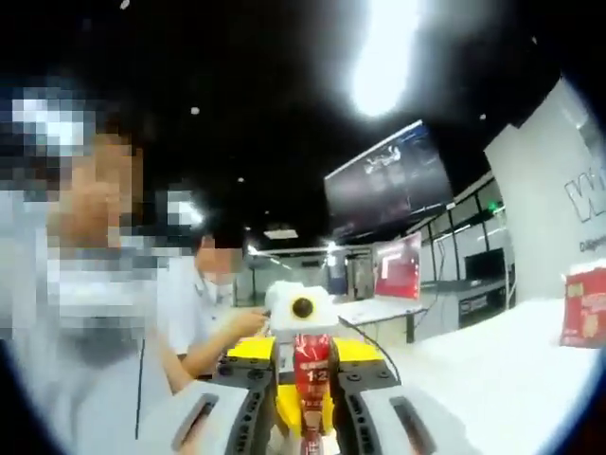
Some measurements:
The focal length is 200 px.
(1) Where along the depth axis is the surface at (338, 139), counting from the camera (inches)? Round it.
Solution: 84 in or so.
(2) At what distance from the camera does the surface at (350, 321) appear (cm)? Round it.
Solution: Maybe 54 cm.
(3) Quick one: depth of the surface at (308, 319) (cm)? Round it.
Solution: That's 21 cm.
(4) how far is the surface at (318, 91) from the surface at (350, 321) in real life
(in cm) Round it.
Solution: About 192 cm, straight-line.
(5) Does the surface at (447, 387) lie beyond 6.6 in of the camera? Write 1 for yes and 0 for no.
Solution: 1
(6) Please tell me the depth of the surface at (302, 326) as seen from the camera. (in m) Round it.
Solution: Somewhere near 0.21 m.
